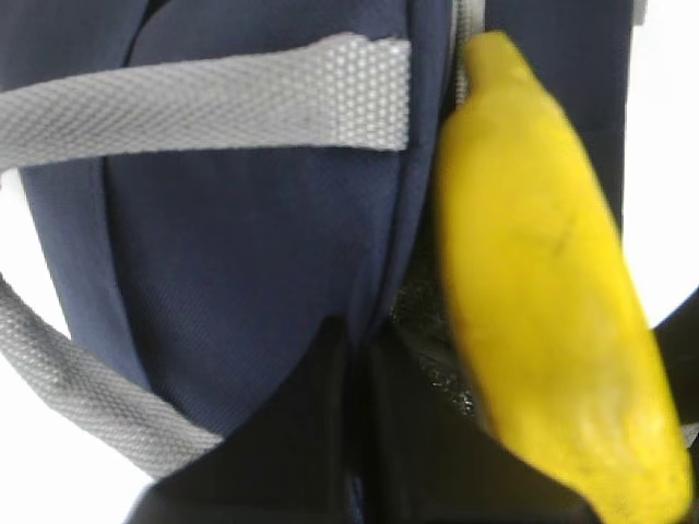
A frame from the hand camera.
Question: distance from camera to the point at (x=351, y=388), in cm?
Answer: 10.6 centimetres

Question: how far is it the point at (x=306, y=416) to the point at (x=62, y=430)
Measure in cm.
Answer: 30.6 centimetres

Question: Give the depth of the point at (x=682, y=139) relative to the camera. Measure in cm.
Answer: 41.9 centimetres

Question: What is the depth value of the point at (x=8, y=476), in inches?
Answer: 12.4 inches

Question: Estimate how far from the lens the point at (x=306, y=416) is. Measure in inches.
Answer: 3.0 inches

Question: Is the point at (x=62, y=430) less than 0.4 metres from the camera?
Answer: yep

